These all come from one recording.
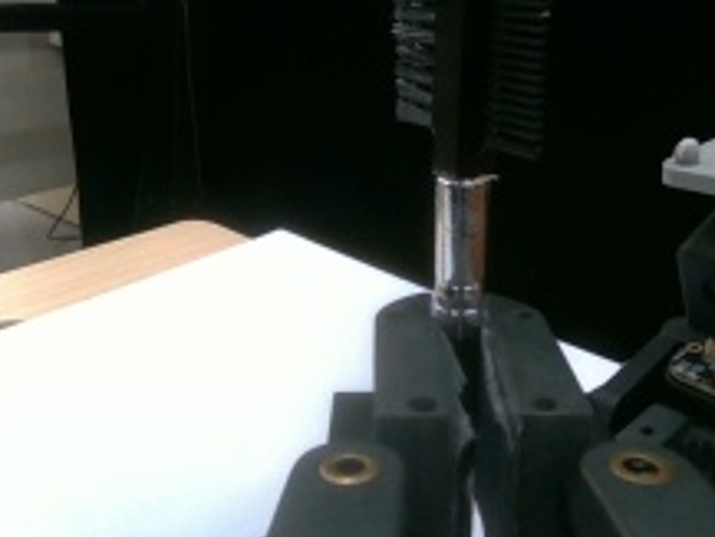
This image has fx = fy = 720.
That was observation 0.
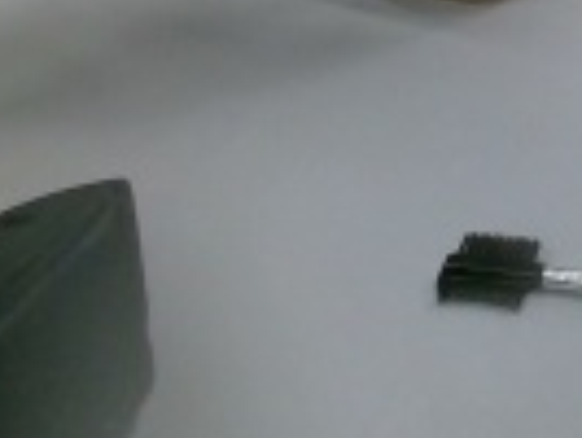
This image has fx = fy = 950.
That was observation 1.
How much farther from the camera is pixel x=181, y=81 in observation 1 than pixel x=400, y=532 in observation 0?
34.6 cm
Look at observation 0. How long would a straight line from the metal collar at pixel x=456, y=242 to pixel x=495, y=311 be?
1.4 cm
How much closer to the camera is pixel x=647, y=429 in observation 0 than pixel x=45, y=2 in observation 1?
34.3 cm
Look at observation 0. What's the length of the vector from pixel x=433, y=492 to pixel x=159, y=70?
139.4 cm
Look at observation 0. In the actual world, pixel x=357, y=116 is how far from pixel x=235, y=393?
91.6 cm
